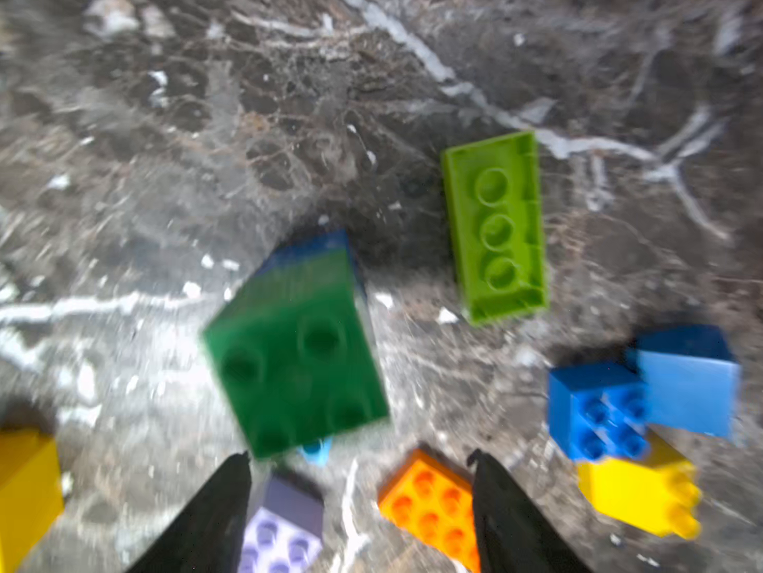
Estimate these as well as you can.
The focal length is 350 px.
In OpenGL-style texture coordinates with v = 0 at the bottom of the image, which has the smaller v, the lime brick @ 492,169 or the lilac brick @ 281,548? The lilac brick.
Drawing a vertical line through the lilac brick @ 281,548, how many of the lime brick @ 492,169 and the lilac brick @ 281,548 lie strictly to its right in the picture: none or one? One.
To grab the lilac brick @ 281,548 from the side while staying clear of the orange oblong studded brick @ 426,498, approach from its left or right side, camera's view? Left.
